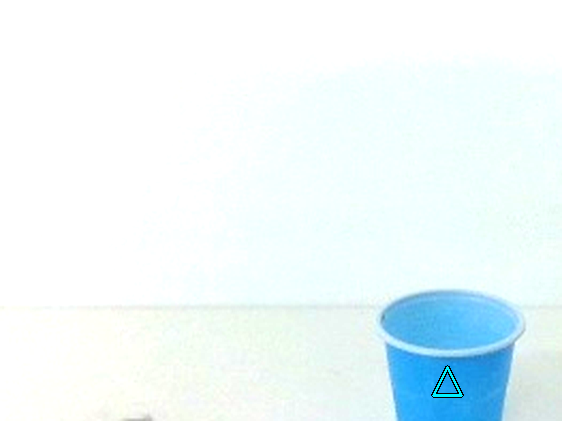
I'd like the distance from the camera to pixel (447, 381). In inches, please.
17.4 in.

